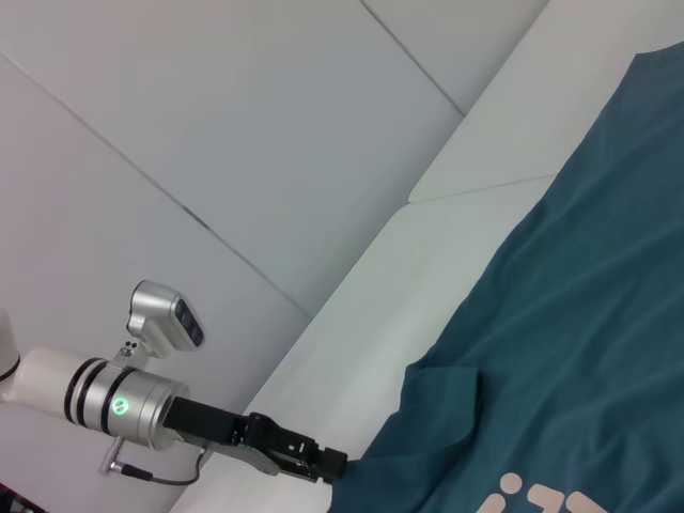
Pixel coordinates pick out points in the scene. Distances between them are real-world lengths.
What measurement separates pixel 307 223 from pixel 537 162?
0.360m

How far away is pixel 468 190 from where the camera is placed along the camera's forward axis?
788 millimetres

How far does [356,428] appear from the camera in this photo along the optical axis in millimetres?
609

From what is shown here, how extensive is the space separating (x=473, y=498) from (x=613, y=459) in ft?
0.320

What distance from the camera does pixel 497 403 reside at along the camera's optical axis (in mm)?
460

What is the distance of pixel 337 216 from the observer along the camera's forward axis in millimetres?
958

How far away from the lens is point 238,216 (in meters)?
0.907

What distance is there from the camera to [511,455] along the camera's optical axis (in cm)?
41.5

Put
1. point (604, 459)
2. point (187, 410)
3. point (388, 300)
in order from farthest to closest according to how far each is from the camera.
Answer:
1. point (388, 300)
2. point (187, 410)
3. point (604, 459)

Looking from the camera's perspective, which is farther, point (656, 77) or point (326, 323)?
point (326, 323)

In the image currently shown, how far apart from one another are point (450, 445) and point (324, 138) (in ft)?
1.914

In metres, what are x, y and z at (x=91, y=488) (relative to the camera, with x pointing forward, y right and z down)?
(0.811, -0.318, 0.285)

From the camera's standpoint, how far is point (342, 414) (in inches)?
25.51

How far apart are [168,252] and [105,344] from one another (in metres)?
0.143

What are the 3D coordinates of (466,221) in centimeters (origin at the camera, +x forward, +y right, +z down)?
(73.3, 13.5, -4.3)

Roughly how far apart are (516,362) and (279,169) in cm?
54.0

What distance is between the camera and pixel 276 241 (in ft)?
3.047

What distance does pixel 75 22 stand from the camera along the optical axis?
81.2cm

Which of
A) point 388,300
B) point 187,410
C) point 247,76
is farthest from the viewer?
point 247,76

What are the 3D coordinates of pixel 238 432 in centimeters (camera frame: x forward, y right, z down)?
(51.5, -8.6, 13.7)

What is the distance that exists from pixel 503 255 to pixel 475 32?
0.568 meters

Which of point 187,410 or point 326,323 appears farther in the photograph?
point 326,323

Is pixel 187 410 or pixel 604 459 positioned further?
pixel 187 410
